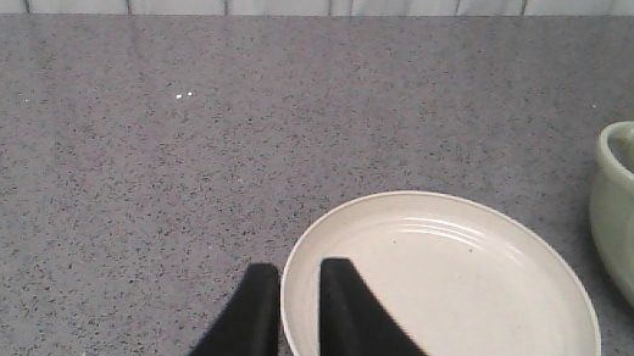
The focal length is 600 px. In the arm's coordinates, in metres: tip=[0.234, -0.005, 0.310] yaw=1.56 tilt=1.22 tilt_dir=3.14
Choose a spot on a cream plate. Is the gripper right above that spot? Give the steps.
Cream plate: pixel (483, 294)
Going straight down, the gripper lands: below the image
Offset right in the image ≈ 0.133 m
Offset up in the image ≈ 0.170 m
Image right, in the arm's axes = (cos(yaw), sin(yaw)) = (cos(1.56), sin(1.56)) = (0.011, 1.000)
Image up, in the arm's axes = (-sin(yaw), cos(yaw)) = (-1.000, 0.011)
Move = offset right × image right + offset up × image up = 0.133 × (0.011, 1.000) + 0.170 × (-1.000, 0.011) = (-0.169, 0.135) m
Target = tip + move = (0.234, -0.005) + (-0.169, 0.135) = (0.065, 0.130) m
Distance to move = √((-0.169)² + 0.135²) = 0.216 m
Lined up (within 0.02 m)? 0.216 ≥ 0.02, so no
